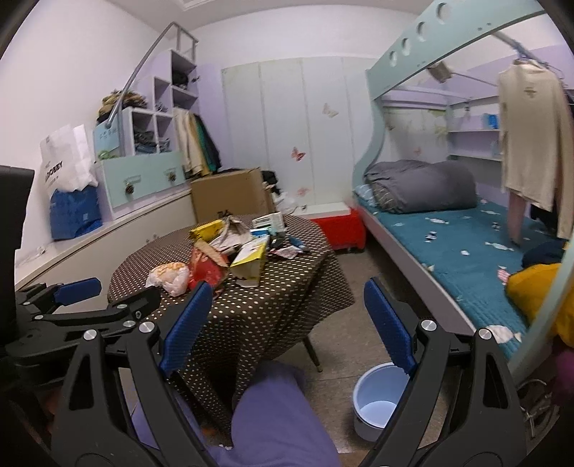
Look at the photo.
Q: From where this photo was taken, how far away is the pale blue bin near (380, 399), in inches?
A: 23.2 in
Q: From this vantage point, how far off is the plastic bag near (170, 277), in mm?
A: 332 mm
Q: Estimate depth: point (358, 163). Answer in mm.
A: 1949 mm
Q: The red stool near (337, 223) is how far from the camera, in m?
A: 1.772 m
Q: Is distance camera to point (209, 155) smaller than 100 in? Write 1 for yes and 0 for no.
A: 1
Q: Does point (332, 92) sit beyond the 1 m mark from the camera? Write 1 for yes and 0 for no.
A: 1
